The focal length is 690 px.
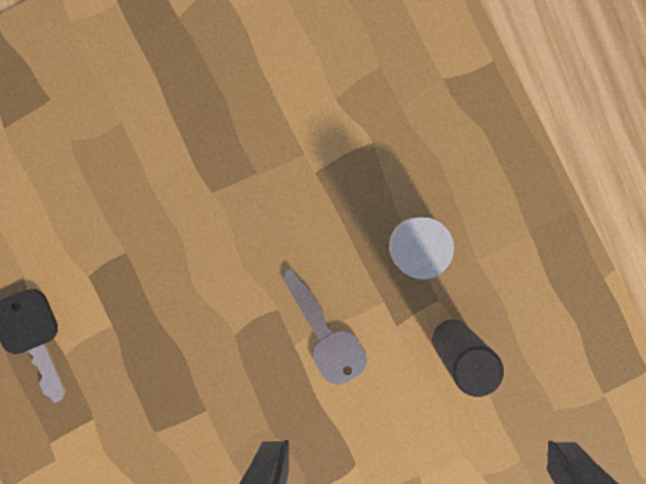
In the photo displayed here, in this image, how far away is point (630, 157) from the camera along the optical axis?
0.942 feet

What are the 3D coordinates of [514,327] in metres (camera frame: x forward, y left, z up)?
(0.291, -0.081, -0.036)

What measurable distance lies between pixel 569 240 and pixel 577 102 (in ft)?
0.191

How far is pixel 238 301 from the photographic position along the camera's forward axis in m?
0.296

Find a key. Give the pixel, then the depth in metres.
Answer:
(330,342), 0.291 metres

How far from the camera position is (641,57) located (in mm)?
285

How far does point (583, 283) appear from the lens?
289mm

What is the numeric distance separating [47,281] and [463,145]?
0.184 meters

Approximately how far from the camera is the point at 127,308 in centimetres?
29.8

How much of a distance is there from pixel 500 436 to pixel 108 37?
236 millimetres

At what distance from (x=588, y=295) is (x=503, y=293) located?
3.6 centimetres

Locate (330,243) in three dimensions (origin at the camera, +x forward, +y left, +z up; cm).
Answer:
(29.3, -0.3, -0.1)

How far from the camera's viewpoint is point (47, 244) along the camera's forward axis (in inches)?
11.75

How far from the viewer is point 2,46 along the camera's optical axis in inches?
11.67

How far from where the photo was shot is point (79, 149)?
0.296m

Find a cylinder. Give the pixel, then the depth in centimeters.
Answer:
(468,359), 22.9 centimeters
